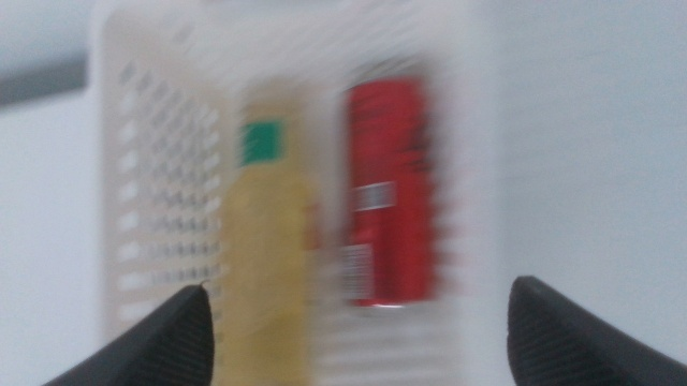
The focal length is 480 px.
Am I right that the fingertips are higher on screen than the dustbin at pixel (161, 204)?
no
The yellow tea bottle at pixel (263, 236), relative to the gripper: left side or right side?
left
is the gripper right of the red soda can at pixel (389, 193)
no
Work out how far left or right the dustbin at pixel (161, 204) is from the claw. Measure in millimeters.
left 113
